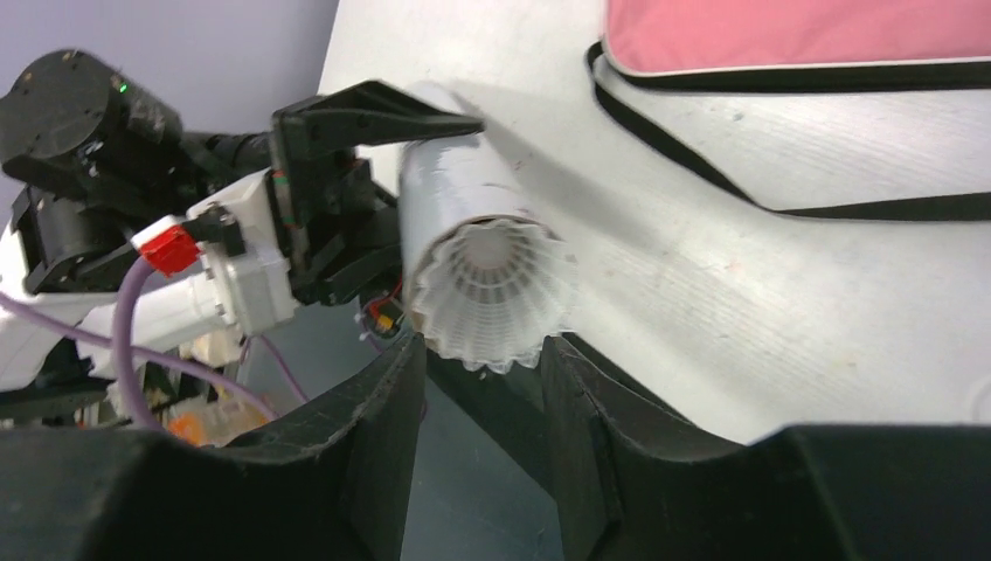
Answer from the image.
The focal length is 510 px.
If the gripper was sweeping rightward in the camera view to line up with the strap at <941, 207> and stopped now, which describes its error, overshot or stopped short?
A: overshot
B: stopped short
B
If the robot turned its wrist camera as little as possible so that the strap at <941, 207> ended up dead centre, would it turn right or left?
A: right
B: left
A
